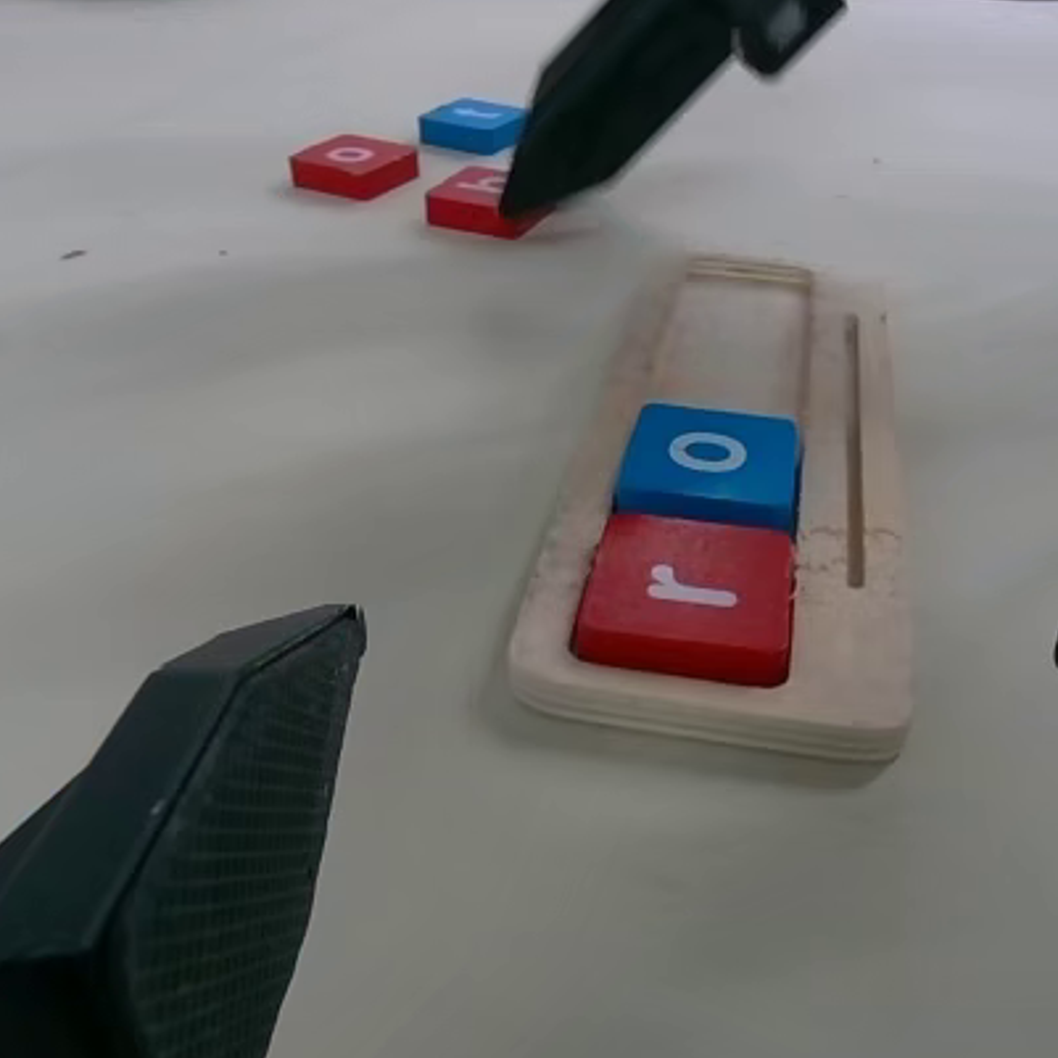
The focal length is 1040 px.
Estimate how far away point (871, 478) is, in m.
0.191
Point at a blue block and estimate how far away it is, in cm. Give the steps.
Pixel: (697, 465)
Endpoints: (625, 454), (795, 476)
Size in pixels = sqrt((795 - 625)**2 + (476 - 454)**2) = 171 px
Real size ~ 3.0 cm
Depth = focal length * real size / size in pixels = 1040 * 3.0 / 171 = 18.2 cm
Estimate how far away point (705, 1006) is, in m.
0.116
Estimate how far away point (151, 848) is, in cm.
6.0
